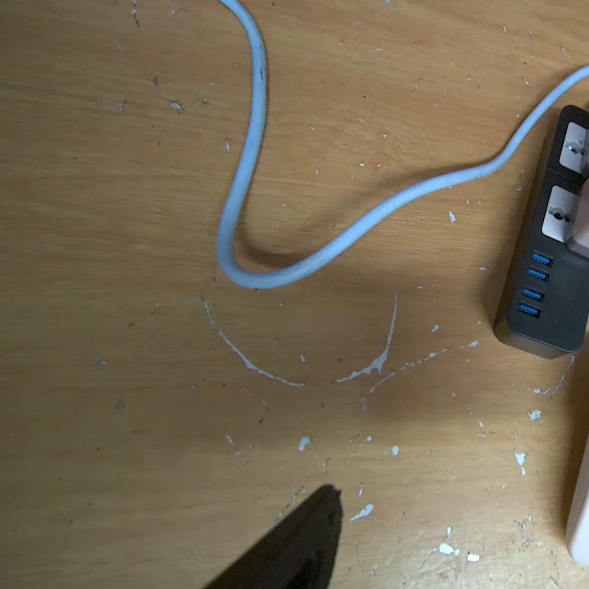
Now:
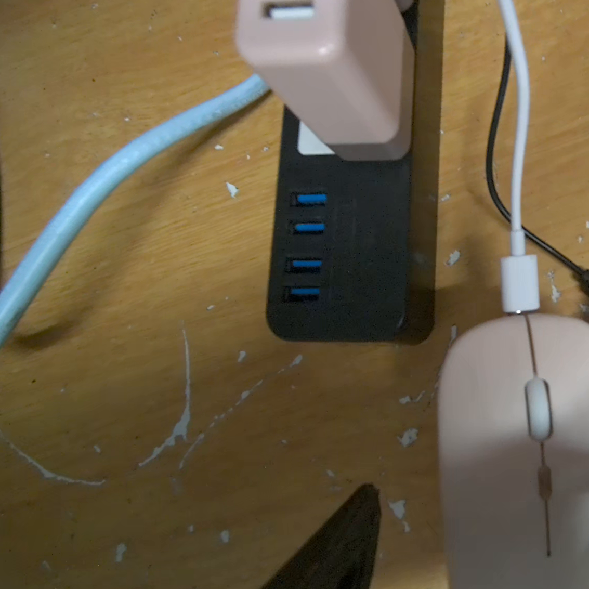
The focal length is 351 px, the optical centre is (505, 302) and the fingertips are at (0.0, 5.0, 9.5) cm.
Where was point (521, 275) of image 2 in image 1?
out of view
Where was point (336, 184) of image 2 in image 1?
[559, 258]
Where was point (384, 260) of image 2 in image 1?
[578, 309]
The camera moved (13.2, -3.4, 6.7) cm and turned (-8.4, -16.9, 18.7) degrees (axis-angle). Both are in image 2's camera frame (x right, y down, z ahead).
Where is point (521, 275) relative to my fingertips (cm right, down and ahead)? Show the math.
Match in image 1: out of view, so can't triangulate
Depth by eye ~ 10.3 cm
Right of the camera = (x - centre x) * depth / focal length = (521 - 505) * 10.3 / 351 = 0.5 cm
Down from the camera = (y - centre y) * depth / focal length = (275 - 302) * 10.3 / 351 = -0.8 cm
From the fingertips = (right, down, depth) - fingertips = (0.5, -0.8, 10.3) - (0.0, 5.0, 9.5) = (0.5, -5.8, 0.8) cm
If I closed now, would that point be between the fingertips? no
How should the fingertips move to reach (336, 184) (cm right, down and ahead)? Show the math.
Match in image 1: (559, 258)
Lens distortion: small
With the camera's turn undone = (559, 258) rotated by (8.4, 16.9, -18.7) degrees = (647, 163)
Parallax in x = 647 - 336 = 311 px
Pixels from centre = 647 - 505 = 142 px
Depth = (focal length * move right - pixels from centre * move ahead) / parallax = (351 * 13.2 - 142 * 6.7) / 311 = (4633.2 - 951.4) / 311 = 3681.8 / 311 = 11.8 cm
Right of the camera ~ -5.7 cm
Down from the camera ~ -3.7 cm
From the fingertips = (right, down, depth) - fingertips = (-5.7, -3.7, 11.8) - (0.0, 5.0, 9.5) = (-5.7, -8.7, 2.3) cm
If I closed now, would that point be between the fingertips? no
